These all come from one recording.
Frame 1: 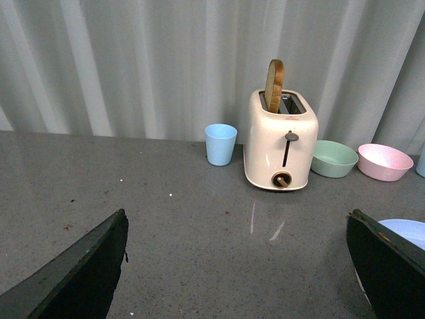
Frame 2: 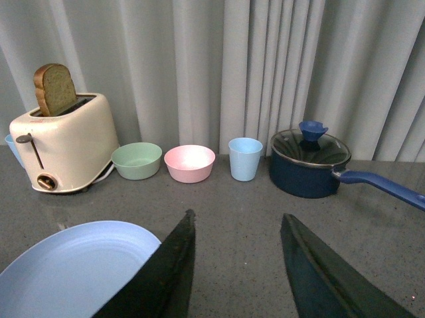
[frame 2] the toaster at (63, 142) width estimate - 21.7 cm
